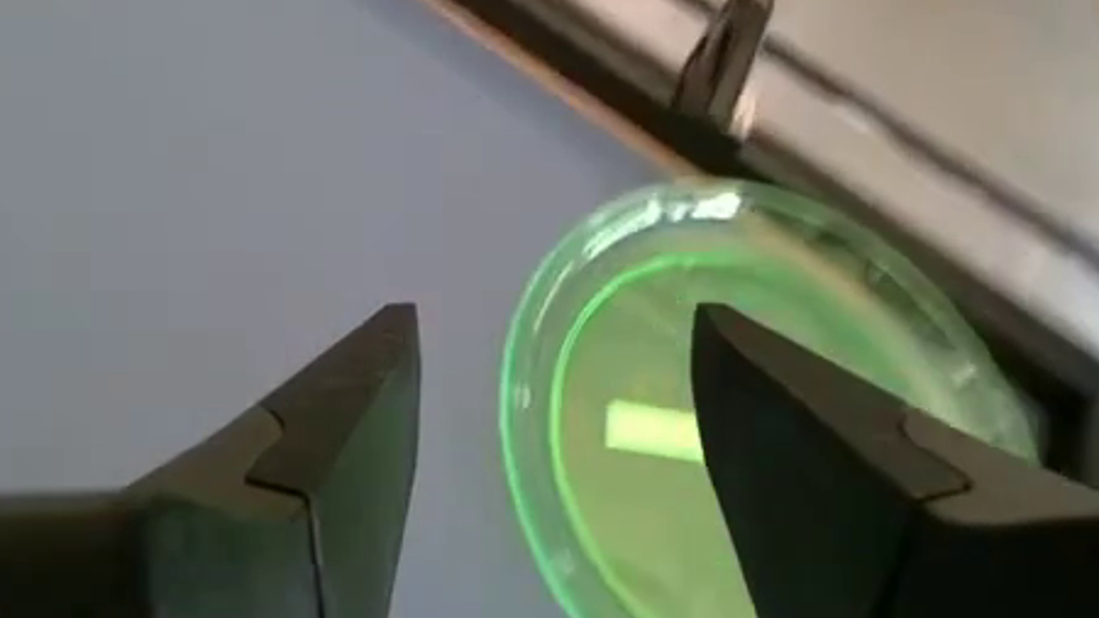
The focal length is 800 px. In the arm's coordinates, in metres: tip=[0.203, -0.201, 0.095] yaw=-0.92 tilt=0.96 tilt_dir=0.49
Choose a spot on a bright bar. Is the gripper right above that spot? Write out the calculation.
Bright bar: pixel (650, 428)
Spot straight below the gripper: (424, 525)
Offset right in the picture ≈ 0.063 m
Offset up in the picture ≈ 0.030 m
Picture right, in the arm's axes = (cos(yaw), sin(yaw)) = (cos(-0.92), sin(-0.92)) = (0.606, -0.796)
Picture up, in the arm's axes = (-sin(yaw), cos(yaw)) = (0.796, 0.606)
Move = offset right * picture right + offset up * picture up = 0.063 * (0.606, -0.796) + 0.030 * (0.796, 0.606) = (0.062, -0.032) m
Goal = tip + move = (0.203, -0.201) + (0.062, -0.032) = (0.265, -0.233) m
Length of the move = sqrt(0.062^2 + (-0.032)^2) = 0.070 m
Lined up (within 0.02 m)? 0.070 >= 0.02, so no
